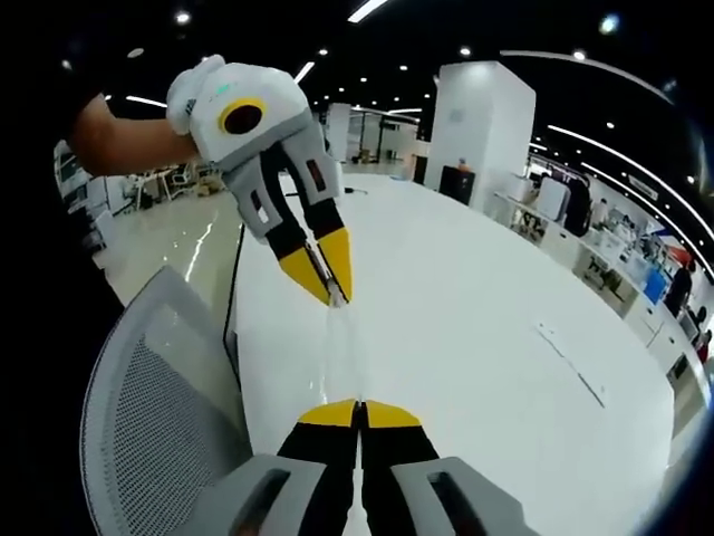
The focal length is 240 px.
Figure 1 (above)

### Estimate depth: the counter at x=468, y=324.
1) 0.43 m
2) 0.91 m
1)

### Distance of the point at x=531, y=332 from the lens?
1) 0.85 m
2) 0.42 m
2)

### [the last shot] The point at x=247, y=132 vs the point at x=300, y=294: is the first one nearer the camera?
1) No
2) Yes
2)

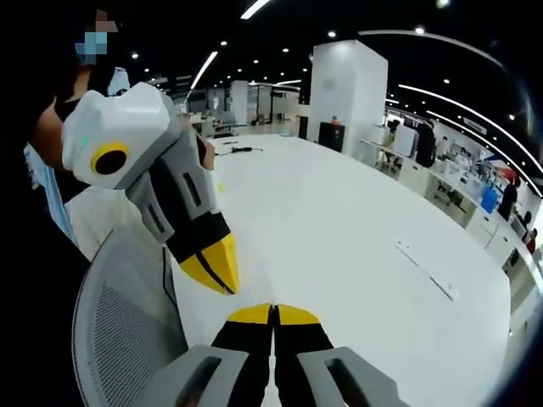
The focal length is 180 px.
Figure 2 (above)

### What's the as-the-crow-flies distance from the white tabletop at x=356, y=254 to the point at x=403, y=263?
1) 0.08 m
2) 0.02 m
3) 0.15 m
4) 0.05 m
3)

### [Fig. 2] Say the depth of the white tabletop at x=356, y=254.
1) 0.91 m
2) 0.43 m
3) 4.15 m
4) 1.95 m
2)

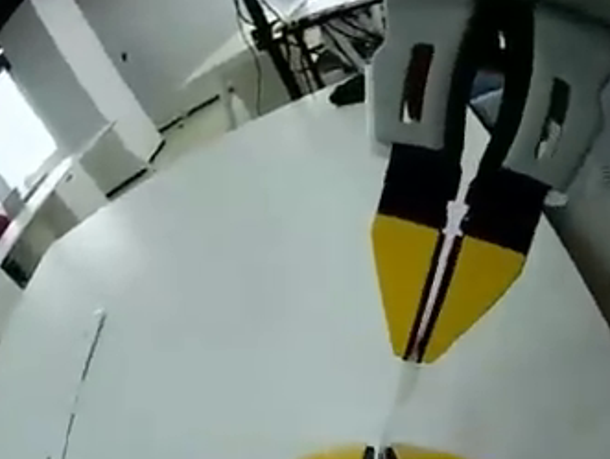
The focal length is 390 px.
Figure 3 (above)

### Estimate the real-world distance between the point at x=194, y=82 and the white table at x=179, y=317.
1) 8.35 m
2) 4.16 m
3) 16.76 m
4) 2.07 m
4)

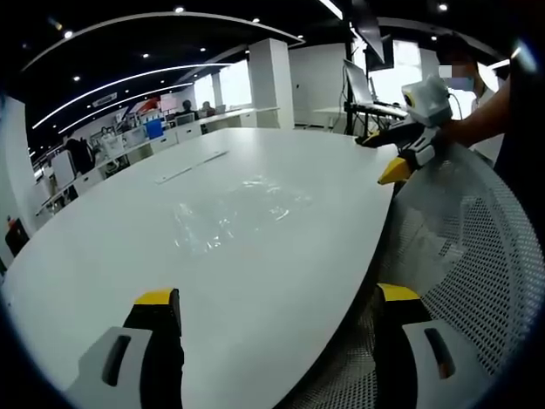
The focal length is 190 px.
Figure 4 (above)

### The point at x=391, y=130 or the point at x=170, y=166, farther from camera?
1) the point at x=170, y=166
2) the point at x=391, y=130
1)

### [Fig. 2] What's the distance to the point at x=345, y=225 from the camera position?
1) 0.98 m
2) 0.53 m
2)

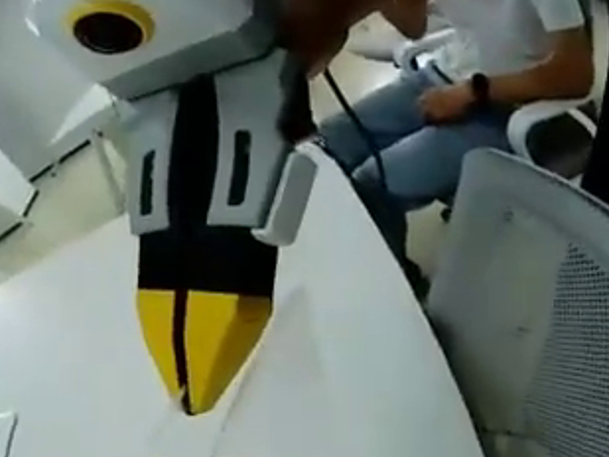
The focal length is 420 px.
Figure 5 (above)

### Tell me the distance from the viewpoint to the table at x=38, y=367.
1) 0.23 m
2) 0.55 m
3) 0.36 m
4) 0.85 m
2)

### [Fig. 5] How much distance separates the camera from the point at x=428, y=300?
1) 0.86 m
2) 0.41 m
2)

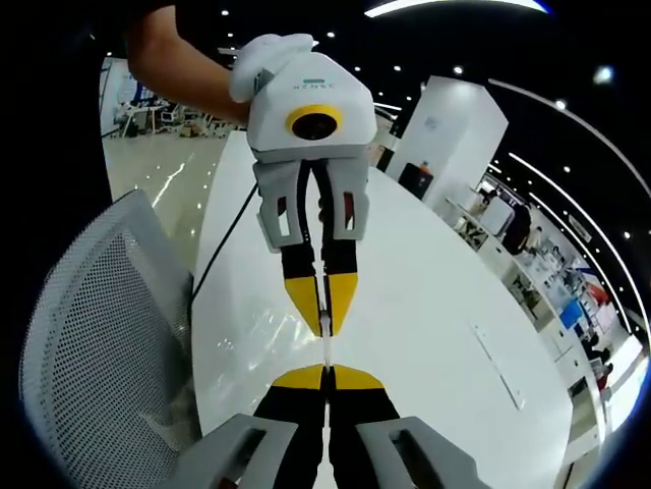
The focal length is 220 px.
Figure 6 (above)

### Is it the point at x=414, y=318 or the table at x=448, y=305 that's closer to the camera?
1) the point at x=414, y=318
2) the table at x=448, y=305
1)

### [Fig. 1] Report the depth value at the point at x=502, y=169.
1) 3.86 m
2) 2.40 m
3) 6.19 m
2)

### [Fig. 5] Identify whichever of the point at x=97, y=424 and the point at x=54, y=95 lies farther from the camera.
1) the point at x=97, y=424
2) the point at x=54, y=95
2)

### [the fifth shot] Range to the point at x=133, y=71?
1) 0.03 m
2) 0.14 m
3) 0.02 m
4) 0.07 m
2)

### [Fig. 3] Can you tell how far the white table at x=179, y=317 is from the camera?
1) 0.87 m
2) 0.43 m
2)

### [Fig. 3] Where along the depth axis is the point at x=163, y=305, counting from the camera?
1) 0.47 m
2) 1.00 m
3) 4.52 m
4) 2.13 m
1)

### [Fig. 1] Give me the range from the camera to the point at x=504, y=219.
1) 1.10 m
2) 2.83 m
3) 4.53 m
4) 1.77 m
2)

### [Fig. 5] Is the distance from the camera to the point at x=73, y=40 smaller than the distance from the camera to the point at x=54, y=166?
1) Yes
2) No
1)

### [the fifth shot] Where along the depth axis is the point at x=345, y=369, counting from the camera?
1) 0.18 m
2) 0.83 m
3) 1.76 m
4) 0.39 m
4)

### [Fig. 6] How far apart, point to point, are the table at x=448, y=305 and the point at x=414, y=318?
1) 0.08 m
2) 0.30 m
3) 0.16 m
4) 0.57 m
3)

